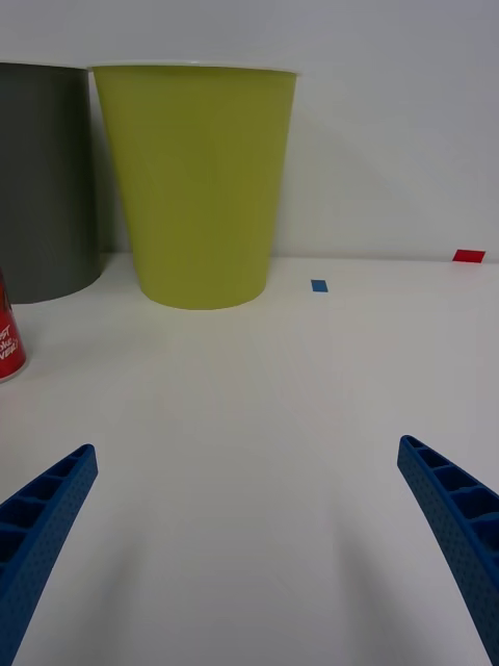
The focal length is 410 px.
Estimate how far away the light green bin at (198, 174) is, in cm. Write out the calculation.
Real span ≈ 22.6 cm
Opposite edges: (189, 308), (195, 66)
Apparent span = √((195 − 189)² + (308 − 66)²) = 242 px
Depth = focal length × real span ÷ apparent span = 410 × 22.6 ÷ 242 = 38.3 cm
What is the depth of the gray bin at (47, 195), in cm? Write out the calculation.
Real span ≈ 22.7 cm
Opposite edges: (49, 67), (49, 299)
Apparent span = 299 − 67 = 232 px
Depth = focal length × real span ÷ apparent span = 410 × 22.7 ÷ 232 = 40.1 cm
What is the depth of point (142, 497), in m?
0.24
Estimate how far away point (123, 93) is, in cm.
34.0
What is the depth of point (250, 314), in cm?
44.5
